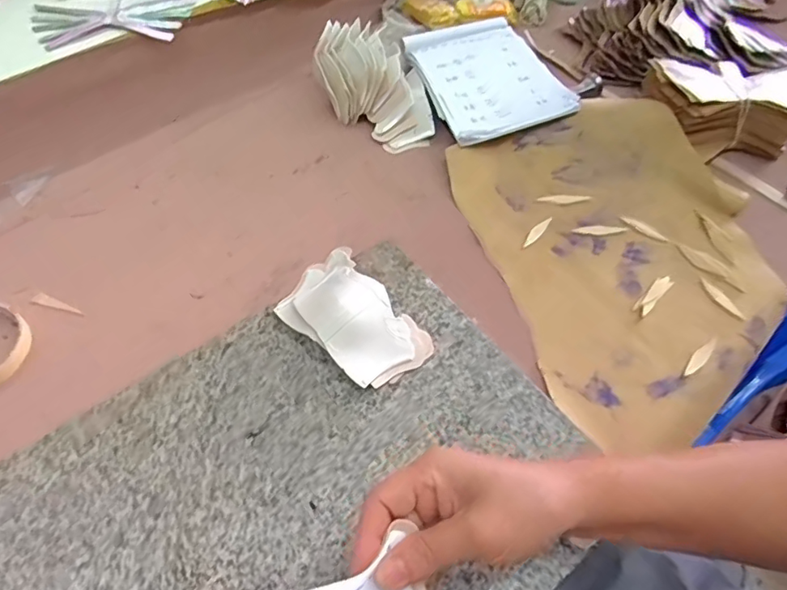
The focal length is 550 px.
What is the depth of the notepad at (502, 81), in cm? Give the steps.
Opposite edges: (404, 39), (579, 106)
True span: about 22.1 cm
Apparent span = sqrt((579 - 404)^2 + (106 - 39)^2) = 187 px
Distance = focal length * true span / apparent span = 550 * 22.1 / 187 = 65.0 cm
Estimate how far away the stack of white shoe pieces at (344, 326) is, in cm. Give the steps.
Opposite edges: (303, 272), (401, 375)
True span: about 11.5 cm
Apparent span = sqrt((401 - 303)^2 + (375 - 272)^2) = 142 px
Distance = focal length * true span / apparent span = 550 * 11.5 / 142 = 44.5 cm
